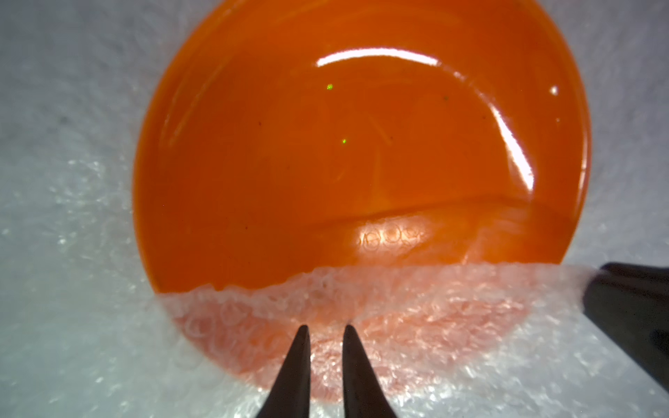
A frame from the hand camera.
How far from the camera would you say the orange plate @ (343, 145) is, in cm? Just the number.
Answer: 9.1
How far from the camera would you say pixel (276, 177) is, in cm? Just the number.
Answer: 9.3
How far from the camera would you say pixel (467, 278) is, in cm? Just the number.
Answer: 11.2
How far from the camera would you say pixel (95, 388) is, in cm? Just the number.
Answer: 11.5
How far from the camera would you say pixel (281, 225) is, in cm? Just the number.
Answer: 9.9
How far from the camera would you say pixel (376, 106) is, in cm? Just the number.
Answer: 8.7
